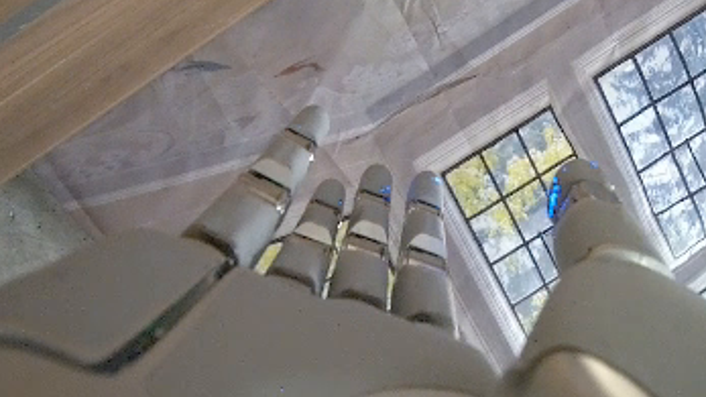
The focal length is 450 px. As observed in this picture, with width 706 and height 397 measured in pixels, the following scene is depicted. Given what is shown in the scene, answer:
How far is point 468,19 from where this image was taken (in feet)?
2.02

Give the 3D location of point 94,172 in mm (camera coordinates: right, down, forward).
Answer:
(-370, -36, 688)

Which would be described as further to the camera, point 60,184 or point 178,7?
point 60,184

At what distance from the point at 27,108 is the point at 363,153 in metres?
0.38

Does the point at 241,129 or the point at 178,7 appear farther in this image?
the point at 241,129

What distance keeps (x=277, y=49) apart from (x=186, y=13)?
5.86 inches

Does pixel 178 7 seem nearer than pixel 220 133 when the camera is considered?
Yes

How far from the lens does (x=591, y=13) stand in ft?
1.98

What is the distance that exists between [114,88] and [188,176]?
14.5cm

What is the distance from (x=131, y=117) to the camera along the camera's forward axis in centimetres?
66.8

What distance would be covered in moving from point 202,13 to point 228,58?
0.11 meters

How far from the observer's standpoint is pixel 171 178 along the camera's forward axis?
681mm

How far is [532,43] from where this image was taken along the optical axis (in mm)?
612

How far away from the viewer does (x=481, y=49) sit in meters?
0.62

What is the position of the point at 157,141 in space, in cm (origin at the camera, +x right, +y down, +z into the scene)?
(-27.6, -7.6, 67.2)

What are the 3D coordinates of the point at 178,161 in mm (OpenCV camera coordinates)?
(-249, -49, 676)

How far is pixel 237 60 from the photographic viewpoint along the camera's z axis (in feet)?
2.11

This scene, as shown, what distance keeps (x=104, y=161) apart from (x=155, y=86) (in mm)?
128

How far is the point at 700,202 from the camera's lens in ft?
2.12

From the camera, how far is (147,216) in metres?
0.70

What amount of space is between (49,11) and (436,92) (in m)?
0.44
